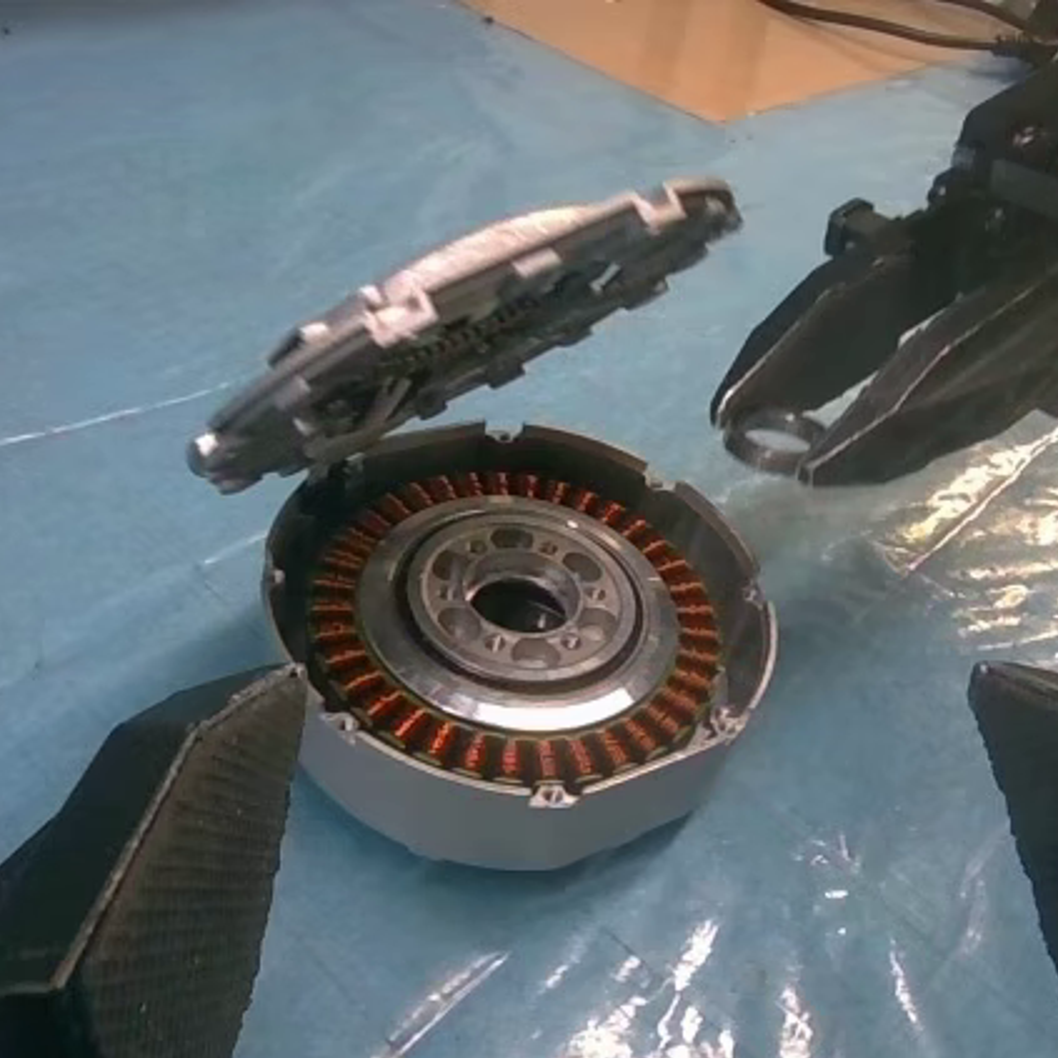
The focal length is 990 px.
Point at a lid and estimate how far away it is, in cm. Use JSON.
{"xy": [468, 323], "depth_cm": 14.4}
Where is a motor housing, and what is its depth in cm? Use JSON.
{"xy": [521, 639], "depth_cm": 17.4}
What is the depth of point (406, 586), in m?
0.179
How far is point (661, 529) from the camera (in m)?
0.198
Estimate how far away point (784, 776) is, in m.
0.211
